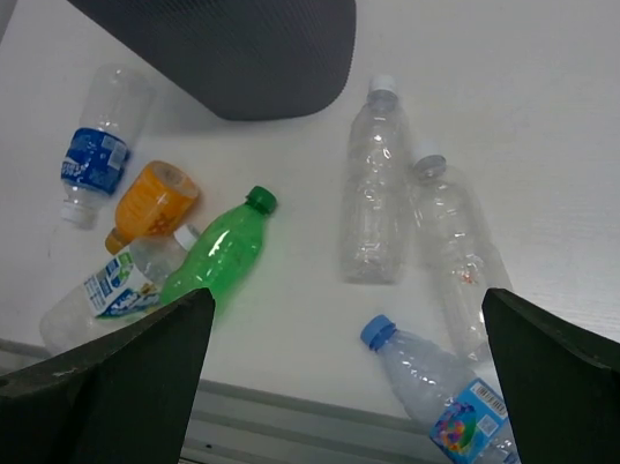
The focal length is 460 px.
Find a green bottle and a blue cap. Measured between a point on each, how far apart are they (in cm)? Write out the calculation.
Green bottle: at (224, 253), depth: about 46.0 cm
Blue cap: at (381, 328), depth: about 40.2 cm
Gap across the image: about 16.7 cm
Depth gap = 46.0 - 40.2 = 5.8 cm
Straight-line distance = sqrt(gap across the image^2 + depth gap^2) = sqrt(16.7^2 + 5.8^2) = 17.7 cm
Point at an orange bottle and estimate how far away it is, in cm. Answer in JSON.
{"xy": [163, 194], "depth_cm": 48.3}
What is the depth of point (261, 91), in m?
0.489
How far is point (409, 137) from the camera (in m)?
0.486
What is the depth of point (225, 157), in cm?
55.2
